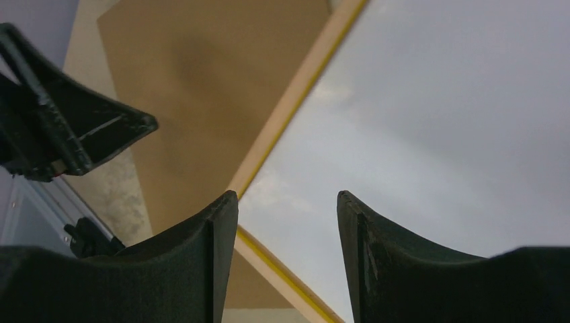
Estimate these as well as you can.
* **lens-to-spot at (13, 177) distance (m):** 0.53
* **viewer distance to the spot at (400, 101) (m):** 0.24
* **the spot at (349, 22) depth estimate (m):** 0.25
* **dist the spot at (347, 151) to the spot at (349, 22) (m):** 0.11
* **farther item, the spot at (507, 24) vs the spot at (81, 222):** spot at (81, 222)
